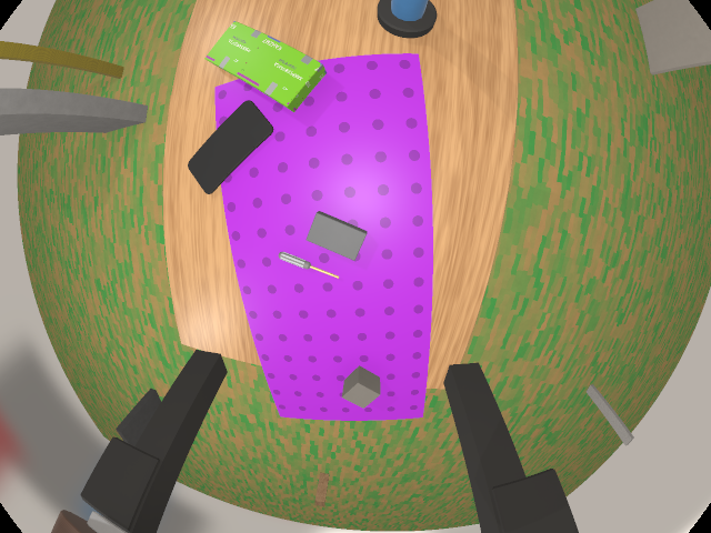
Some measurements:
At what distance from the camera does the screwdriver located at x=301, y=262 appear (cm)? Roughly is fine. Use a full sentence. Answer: The z-distance from the camera to the screwdriver located at x=301, y=262 is 40 centimetres.
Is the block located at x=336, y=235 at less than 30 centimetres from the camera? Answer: nope
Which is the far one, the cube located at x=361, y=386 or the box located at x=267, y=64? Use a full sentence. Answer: Comparing the box located at x=267, y=64 and the cube located at x=361, y=386, the more distant object is the cube.
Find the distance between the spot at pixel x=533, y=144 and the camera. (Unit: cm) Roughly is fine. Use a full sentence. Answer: The spot at pixel x=533, y=144 is at a depth of 101 centimetres.
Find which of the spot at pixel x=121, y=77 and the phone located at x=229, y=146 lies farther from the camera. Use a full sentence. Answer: Of the spot at pixel x=121, y=77 and the phone located at x=229, y=146, the one with the larger depth is the spot at pixel x=121, y=77.
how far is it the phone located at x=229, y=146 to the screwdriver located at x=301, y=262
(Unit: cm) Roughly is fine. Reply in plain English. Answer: Straight-line distance, the phone located at x=229, y=146 to the screwdriver located at x=301, y=262: 22 centimetres.
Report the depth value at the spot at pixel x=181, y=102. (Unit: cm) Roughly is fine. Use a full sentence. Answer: Seen from the camera, the spot at pixel x=181, y=102 lies at a depth of 33 centimetres.
